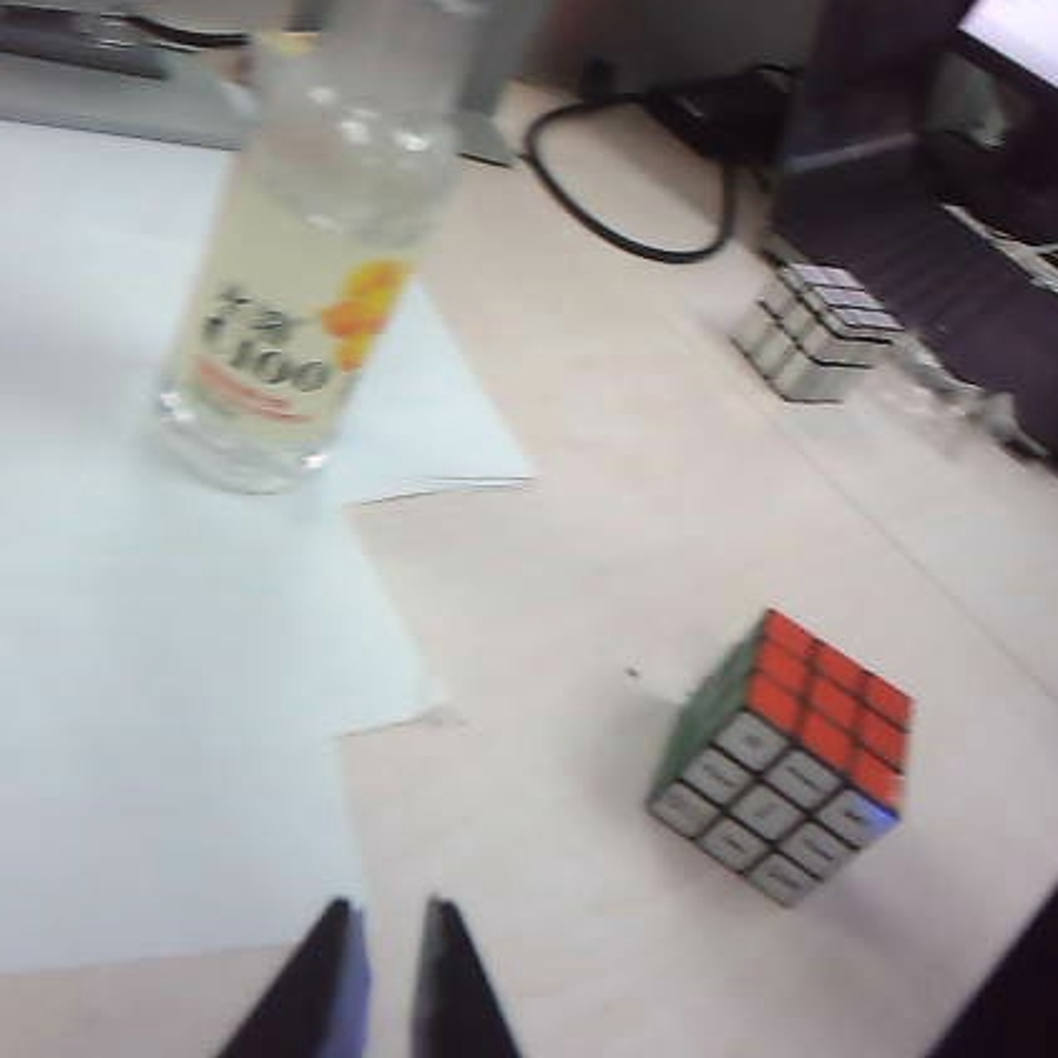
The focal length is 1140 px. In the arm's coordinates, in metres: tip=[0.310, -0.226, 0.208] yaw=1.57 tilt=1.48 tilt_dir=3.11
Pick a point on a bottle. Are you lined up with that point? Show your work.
Bottle: at (320, 204)
Going straight down, the gripper lands: below the picture
Error right in the picture ~ -0.027 m
Error up in the picture ~ 0.255 m
Picture right, in the arm's axes = (cos(yaw), sin(yaw)) = (cos(1.57), sin(1.57)) = (0.001, 1.000)
Picture up, in the arm's axes = (-sin(yaw), cos(yaw)) = (-1.000, 0.001)
Move = error right * picture right + error up * picture up = -0.027 * (0.001, 1.000) + 0.255 * (-1.000, 0.001) = (-0.255, -0.027) m
Target = tip + move = (0.310, -0.226) + (-0.255, -0.027) = (0.055, -0.253) m
Length of the move = sqrt((-0.255)**2 + (-0.027)**2) = 0.256 m
Lined up (within 0.02 m)? 0.256 >= 0.02, so no
